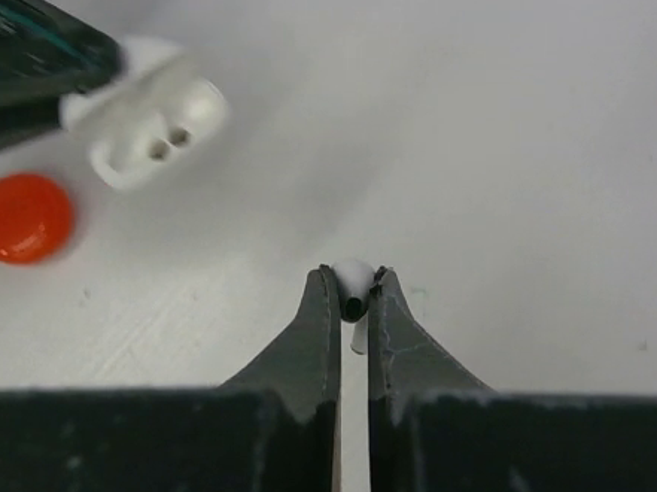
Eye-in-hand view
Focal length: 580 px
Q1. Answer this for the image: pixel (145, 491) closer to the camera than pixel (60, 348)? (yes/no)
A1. Yes.

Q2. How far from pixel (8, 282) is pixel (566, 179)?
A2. Around 30.9 cm.

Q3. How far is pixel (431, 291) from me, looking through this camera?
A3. Around 31.2 cm.

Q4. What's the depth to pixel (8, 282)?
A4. Around 31.9 cm.

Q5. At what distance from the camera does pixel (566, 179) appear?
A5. Around 31.9 cm.

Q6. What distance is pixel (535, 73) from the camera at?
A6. Around 33.0 cm.

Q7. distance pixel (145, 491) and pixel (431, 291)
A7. Around 28.7 cm.

